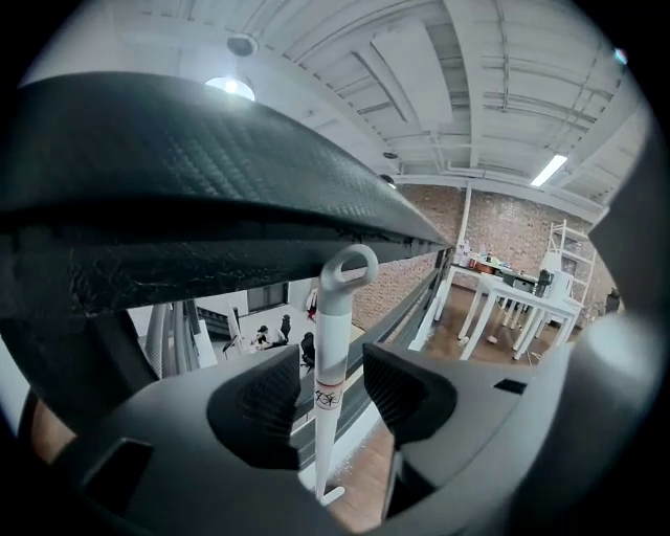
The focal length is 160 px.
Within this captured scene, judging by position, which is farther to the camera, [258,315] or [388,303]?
[258,315]

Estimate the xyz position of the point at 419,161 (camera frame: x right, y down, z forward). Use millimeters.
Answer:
(2322, -2728, 3463)

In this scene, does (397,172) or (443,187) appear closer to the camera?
(443,187)

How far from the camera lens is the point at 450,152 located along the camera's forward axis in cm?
249.2

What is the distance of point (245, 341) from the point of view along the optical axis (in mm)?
4455

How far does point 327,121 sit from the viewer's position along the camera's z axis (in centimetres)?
251.0

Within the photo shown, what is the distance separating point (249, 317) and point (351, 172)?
690.9cm

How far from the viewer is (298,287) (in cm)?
684.0

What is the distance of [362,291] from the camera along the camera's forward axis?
203.19 inches

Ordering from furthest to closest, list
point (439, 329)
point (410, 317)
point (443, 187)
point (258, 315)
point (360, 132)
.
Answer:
point (258, 315), point (443, 187), point (360, 132), point (439, 329), point (410, 317)

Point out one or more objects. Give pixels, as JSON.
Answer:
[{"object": "black handrail", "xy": [209, 158]}]

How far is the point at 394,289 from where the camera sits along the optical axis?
4504 millimetres

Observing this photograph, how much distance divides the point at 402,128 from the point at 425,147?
22.39 inches

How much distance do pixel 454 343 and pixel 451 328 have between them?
1.139ft

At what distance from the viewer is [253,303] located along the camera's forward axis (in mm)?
6109

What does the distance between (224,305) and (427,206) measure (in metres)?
7.043

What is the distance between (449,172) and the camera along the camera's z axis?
2.843 metres

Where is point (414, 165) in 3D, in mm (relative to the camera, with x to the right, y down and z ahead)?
(2325, -2787, 3766)
